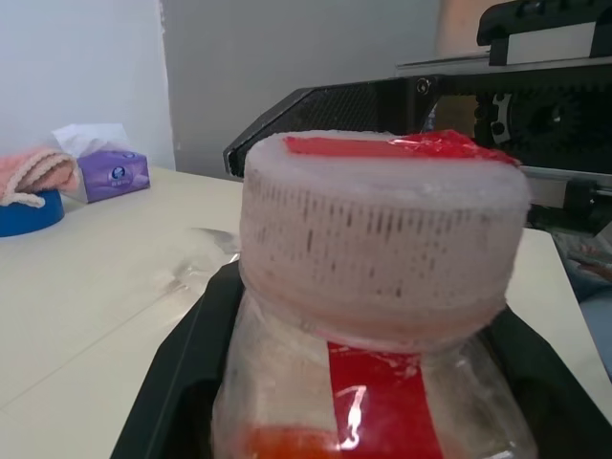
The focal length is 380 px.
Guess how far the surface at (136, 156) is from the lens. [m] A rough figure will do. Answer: Estimated at 0.64 metres.
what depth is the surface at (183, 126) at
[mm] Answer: 821 millimetres from the camera.
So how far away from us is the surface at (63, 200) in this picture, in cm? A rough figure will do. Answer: Maybe 59 centimetres.
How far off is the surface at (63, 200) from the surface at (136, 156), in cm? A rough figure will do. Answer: Straight line: 13 centimetres.
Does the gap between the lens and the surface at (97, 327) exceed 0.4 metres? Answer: no
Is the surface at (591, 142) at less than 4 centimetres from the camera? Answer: no
